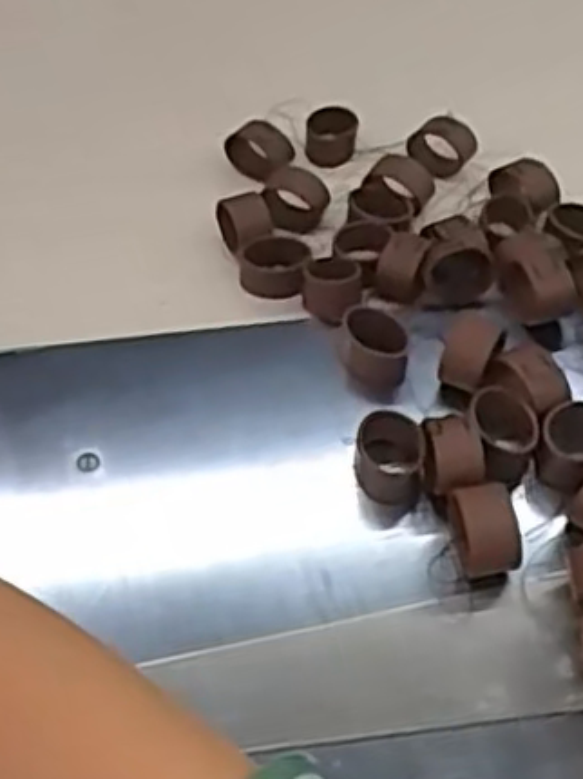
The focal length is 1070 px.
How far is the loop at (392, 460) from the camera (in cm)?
40.9
